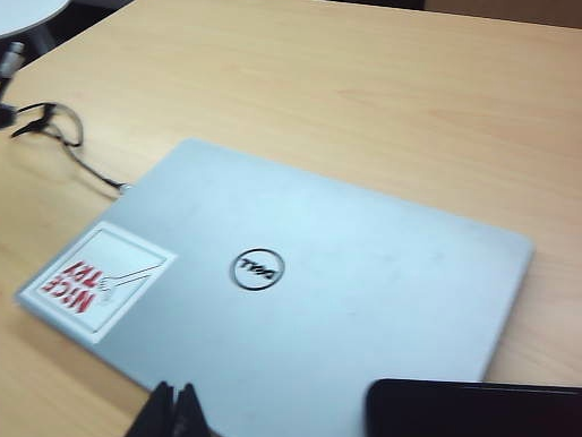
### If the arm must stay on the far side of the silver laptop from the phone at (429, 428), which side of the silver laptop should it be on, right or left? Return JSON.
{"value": "left"}

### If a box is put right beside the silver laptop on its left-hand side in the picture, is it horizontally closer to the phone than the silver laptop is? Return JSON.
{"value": "no"}

